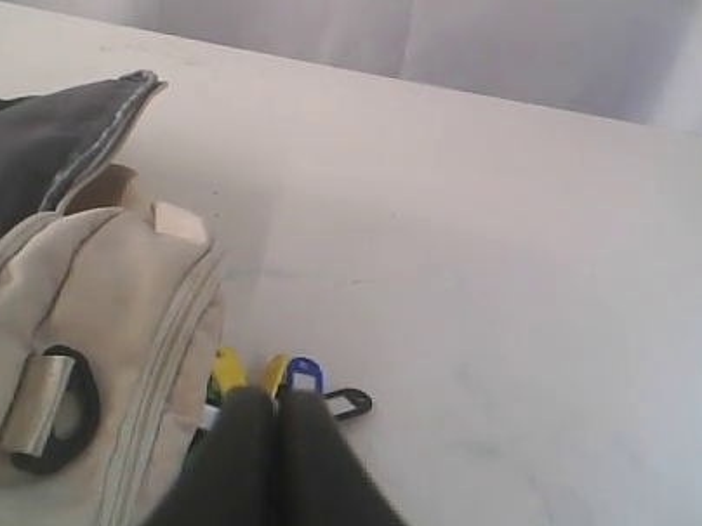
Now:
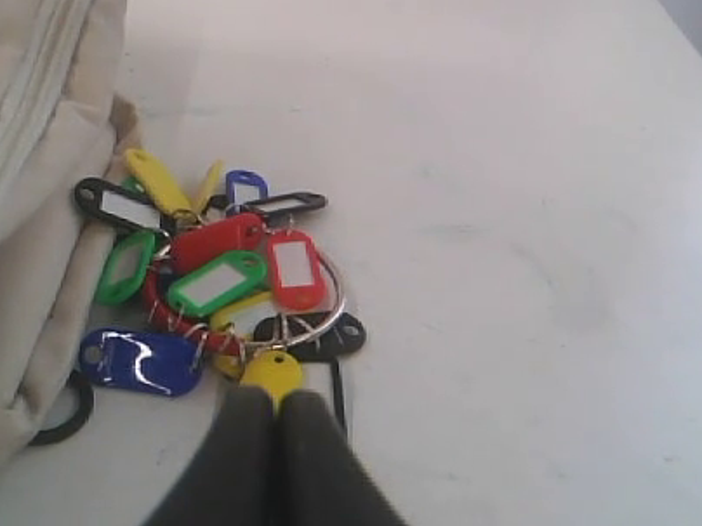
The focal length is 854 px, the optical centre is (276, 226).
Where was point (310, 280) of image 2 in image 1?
hidden
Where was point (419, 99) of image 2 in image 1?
[470, 280]
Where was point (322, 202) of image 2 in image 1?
[368, 405]
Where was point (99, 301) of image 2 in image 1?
hidden
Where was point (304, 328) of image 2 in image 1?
out of view
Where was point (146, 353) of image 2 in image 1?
out of view
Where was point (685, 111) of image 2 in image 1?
out of view
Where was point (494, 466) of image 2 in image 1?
out of view
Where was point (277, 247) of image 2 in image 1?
hidden
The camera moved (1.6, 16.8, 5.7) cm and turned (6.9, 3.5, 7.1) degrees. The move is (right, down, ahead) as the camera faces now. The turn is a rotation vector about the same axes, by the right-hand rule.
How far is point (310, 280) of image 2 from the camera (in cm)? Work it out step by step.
In image 1: hidden, so can't triangulate
Depth: about 36.3 cm
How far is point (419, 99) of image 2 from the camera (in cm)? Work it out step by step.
In image 1: (470, 280)
Lens distortion: small
With the camera's turn undone = (470, 280) rotated by (-6.9, -3.5, -7.1) degrees = (430, 362)
Shift in y = 362 - 99 = 263 px
Pixels from centre = 362 - 226 = 136 px
Depth = (focal length * move down - pixels from centre * move ahead) / shift = (854 * 16.8 - 136 * 5.7) / 263 = (14347.2 - 775.2) / 263 = 13572 / 263 = 51.6 cm
